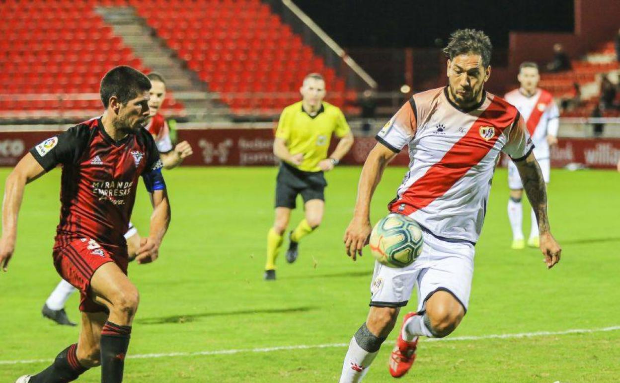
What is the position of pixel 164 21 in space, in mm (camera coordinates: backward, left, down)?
(-66359, 4791, -5575)

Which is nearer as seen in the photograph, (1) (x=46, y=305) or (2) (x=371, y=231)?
(2) (x=371, y=231)

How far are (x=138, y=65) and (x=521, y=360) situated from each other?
48.2m

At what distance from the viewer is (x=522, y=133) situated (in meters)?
12.1

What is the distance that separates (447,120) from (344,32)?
61475 mm

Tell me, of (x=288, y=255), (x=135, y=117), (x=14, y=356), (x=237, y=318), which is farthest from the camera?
(x=288, y=255)

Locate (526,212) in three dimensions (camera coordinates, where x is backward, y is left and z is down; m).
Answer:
(-35.76, -3.83, 0.37)

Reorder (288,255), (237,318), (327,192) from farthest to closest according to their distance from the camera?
(327,192) → (288,255) → (237,318)

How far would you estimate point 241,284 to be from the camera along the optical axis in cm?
2165

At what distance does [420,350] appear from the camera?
15.2 metres

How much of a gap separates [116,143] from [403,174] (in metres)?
39.5

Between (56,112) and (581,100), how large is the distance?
1617 centimetres

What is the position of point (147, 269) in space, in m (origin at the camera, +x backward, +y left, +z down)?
(-23.84, 1.92, 0.92)

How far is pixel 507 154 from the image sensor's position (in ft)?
40.5

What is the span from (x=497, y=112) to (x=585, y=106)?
49.5m

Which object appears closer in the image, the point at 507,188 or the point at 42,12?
the point at 507,188

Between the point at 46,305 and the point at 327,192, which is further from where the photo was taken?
the point at 327,192

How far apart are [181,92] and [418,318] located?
49.3 meters

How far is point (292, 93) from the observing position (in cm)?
6122

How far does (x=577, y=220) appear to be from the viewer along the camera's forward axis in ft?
109

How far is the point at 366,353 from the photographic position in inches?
453

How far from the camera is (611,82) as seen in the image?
187 feet

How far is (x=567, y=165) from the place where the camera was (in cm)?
5392
